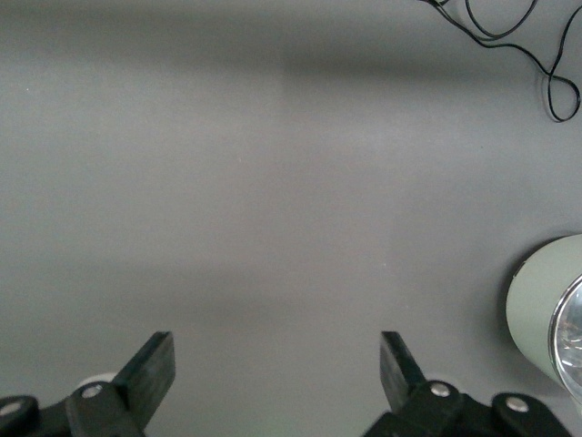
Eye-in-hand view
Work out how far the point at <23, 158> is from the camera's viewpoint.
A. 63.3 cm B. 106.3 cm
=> A
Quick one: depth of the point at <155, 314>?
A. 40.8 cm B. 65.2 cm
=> B
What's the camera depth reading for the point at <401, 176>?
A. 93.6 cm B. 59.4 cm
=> B
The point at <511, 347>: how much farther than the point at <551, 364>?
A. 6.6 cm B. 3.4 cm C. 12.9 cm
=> C
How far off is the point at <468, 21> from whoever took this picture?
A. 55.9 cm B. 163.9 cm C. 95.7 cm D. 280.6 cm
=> A
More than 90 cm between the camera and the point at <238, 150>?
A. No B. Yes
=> A
